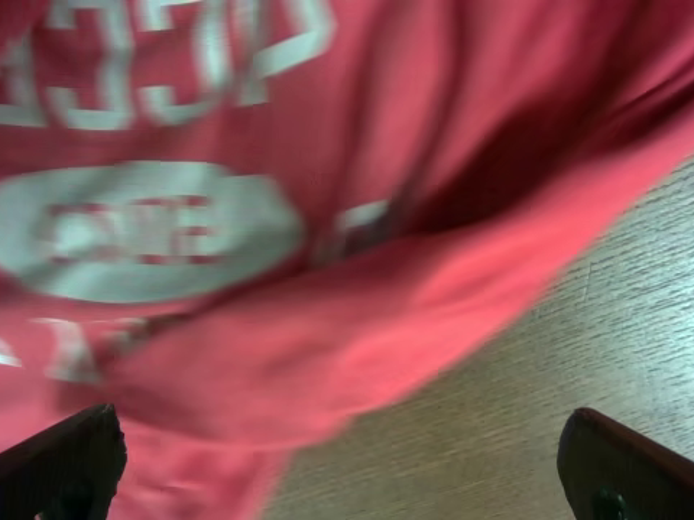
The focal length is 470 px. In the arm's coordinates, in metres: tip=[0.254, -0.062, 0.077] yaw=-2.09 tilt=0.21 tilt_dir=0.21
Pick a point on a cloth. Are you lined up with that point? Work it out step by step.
Cloth: pixel (237, 200)
Going straight down, the gripper lands at: (374, 293)
Offset right in the picture: about -0.053 m
Offset up in the picture: about 0.033 m
Picture right, in the arm's axes = (cos(yaw), sin(yaw)) = (cos(-2.09), sin(-2.09)) = (-0.496, -0.868)
Picture up, in the arm's axes = (-sin(yaw), cos(yaw)) = (0.868, -0.496)
Move = offset right * picture right + offset up * picture up = -0.053 * (-0.496, -0.868) + 0.033 * (0.868, -0.496) = (0.055, 0.030) m
Target = tip + move = (0.254, -0.062) + (0.055, 0.030) = (0.309, -0.032) m
Length of the move = sqrt(0.055^2 + 0.030^2) = 0.063 m
Lined up (within 0.02 m)? 0.063 >= 0.02, so no
